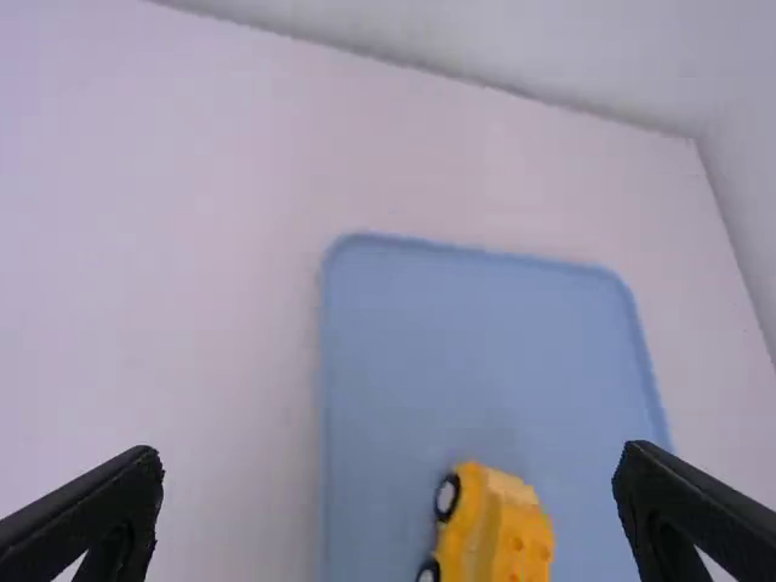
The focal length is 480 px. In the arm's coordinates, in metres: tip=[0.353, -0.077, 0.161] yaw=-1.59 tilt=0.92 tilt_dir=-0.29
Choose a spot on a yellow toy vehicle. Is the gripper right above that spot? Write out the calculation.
Yellow toy vehicle: pixel (494, 534)
Going straight down, the gripper lands at: (274, 496)
Gap right in the picture ≈ 0.106 m
Gap up in the picture ≈ -0.018 m
Picture right, in the arm's axes = (cos(yaw), sin(yaw)) = (cos(-1.59), sin(-1.59)) = (-0.019, -1.000)
Picture up, in the arm's axes = (-sin(yaw), cos(yaw)) = (1.000, -0.019)
Move = gap right × picture right + gap up × picture up = 0.106 × (-0.019, -1.000) + (-0.018) × (1.000, -0.019) = (-0.020, -0.106) m
New position = tip + move = (0.353, -0.077) + (-0.020, -0.106) = (0.333, -0.183) m
Length of the move = √((-0.020)² + (-0.106)²) = 0.108 m
Lined up (within 0.02 m)? 0.108 ≥ 0.02, so no
